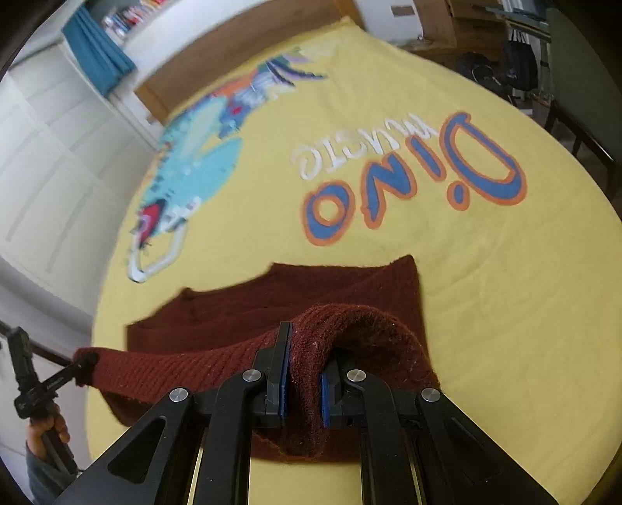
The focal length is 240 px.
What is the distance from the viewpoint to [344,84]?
22.08 inches

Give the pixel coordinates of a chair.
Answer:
[575, 78]

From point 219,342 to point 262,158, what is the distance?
1.290ft

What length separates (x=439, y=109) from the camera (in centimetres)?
35.6

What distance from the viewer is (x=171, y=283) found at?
1.343 feet

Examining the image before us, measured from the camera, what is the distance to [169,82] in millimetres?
1075

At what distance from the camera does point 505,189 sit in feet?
0.739

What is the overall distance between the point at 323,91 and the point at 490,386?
2.542 ft

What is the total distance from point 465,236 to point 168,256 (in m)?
0.538

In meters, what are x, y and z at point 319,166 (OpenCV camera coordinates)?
(0.021, -0.169, 0.385)

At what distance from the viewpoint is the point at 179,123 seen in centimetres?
104.7

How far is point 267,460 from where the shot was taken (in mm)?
196

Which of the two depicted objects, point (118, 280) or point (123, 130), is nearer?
point (118, 280)

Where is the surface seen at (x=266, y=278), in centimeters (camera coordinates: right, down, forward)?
(-5.3, 1.7, 30.6)

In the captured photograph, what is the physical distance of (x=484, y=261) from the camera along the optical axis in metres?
0.206

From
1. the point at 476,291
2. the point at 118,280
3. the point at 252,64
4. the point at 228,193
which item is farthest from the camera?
the point at 252,64

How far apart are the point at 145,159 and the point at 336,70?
1.475 meters

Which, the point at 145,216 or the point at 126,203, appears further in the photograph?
the point at 126,203

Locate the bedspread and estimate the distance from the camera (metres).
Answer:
(485, 291), 0.194 metres
